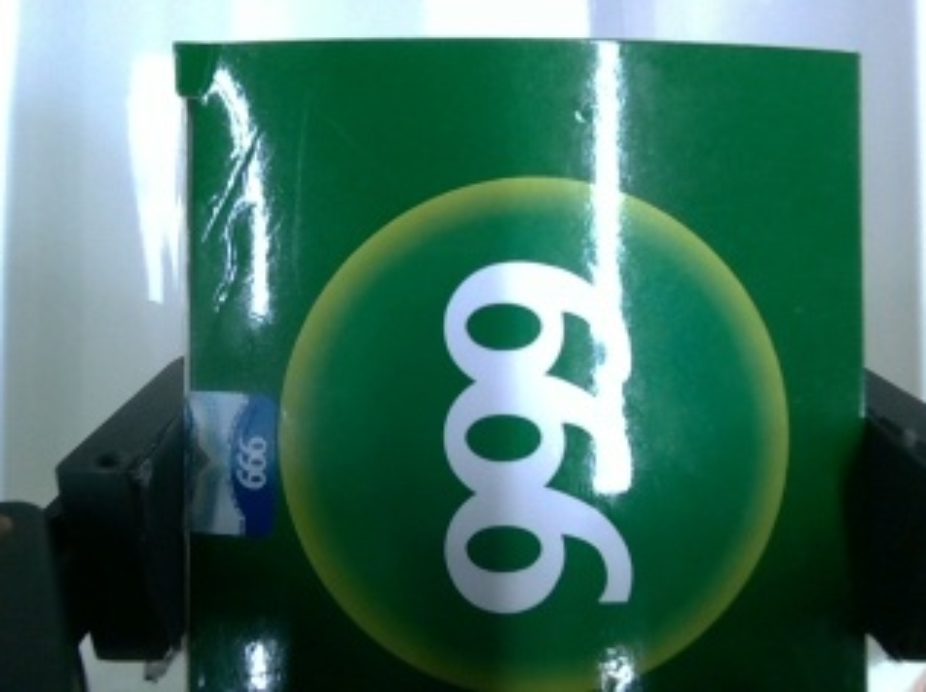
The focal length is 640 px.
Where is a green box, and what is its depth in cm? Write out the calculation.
Position in the image: (527, 229)
Edges: (190, 369), (859, 364)
Span in pixels = √((859 - 190)² + (369 - 364)²) = 669 px
Real span ≈ 7.9 cm
Distance from the camera = focal length · real span / span in pixels = 640 · 7.9 / 669 = 7.6 cm
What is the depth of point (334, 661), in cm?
7.4
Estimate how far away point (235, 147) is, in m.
0.072
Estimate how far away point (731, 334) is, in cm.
7.3
